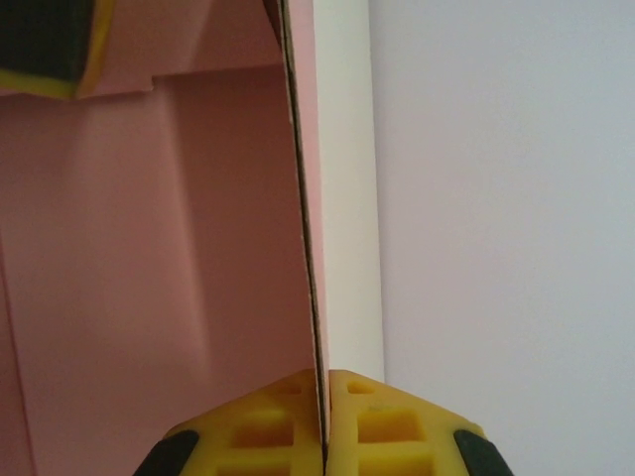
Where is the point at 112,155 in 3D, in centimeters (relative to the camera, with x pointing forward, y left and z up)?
(11.1, 6.0, 2.4)

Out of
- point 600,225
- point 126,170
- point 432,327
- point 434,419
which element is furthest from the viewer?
point 432,327

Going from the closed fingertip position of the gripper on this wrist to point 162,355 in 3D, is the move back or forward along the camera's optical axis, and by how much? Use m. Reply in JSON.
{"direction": "forward", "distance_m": 0.026}

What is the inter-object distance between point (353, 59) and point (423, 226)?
0.24m

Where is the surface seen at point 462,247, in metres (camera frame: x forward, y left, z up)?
(0.522, -0.194, -0.014)

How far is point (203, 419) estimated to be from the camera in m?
0.07

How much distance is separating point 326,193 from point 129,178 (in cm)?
25.8

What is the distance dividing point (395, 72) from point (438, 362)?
16.23 inches

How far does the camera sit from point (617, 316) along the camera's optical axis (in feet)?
1.55

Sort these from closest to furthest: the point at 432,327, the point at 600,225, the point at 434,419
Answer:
the point at 434,419
the point at 600,225
the point at 432,327

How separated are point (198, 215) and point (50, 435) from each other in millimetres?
81

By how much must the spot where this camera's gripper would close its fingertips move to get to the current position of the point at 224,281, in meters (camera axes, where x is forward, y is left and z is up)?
(0.025, 0.030, 0.022)

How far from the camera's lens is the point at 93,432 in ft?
0.39

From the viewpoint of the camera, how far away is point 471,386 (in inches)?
21.86

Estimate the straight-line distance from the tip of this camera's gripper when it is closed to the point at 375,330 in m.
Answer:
0.46

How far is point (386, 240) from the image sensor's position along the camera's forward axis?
1.838 feet

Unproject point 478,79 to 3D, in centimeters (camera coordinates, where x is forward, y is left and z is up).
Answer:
(47.5, -19.6, 19.4)

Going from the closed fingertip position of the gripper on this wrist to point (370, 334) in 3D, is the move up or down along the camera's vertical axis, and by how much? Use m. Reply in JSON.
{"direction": "down", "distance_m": 0.092}

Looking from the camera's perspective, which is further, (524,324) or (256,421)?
(524,324)

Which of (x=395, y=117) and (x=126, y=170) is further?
(x=395, y=117)

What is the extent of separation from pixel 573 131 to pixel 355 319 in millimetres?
337

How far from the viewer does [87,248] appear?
114mm

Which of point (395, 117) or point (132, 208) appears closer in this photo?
point (132, 208)

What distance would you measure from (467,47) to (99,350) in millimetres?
510

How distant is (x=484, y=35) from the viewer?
1.517 feet

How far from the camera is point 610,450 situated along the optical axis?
50.3 centimetres

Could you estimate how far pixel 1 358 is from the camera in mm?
111
